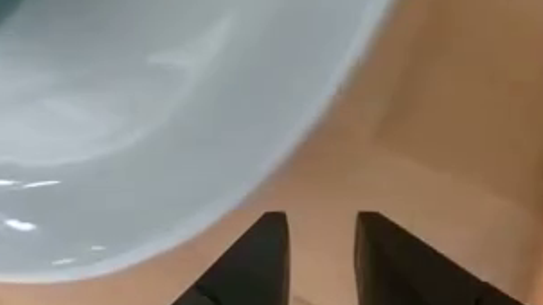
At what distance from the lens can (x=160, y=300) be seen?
0.545 feet

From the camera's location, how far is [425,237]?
0.137 m

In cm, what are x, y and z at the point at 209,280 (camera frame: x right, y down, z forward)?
(-0.8, 1.7, 7.7)

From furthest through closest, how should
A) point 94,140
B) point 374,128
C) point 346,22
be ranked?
point 94,140
point 374,128
point 346,22

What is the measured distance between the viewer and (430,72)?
0.417ft

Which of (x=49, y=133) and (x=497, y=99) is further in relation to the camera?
(x=49, y=133)

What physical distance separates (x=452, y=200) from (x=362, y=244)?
47 millimetres

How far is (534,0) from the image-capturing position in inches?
4.60

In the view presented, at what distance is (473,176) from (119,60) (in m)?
0.090

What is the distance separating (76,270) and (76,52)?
0.181ft

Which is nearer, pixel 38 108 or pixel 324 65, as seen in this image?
pixel 324 65

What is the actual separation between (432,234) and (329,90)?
4.8 cm

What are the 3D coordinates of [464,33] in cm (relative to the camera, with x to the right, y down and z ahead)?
(4.1, -2.5, 12.3)

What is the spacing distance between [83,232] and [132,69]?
44 mm

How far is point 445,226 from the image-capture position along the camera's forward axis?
0.442ft

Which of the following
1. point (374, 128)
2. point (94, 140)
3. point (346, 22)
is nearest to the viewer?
point (346, 22)

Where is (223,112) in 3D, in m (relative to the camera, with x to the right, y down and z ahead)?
(-0.011, -0.009, 0.135)

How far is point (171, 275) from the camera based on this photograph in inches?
6.41

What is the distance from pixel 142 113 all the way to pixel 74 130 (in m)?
0.022

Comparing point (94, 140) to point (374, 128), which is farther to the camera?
point (94, 140)

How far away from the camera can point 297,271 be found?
0.149 metres

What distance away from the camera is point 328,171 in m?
0.140

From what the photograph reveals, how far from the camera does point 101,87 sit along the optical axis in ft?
0.494
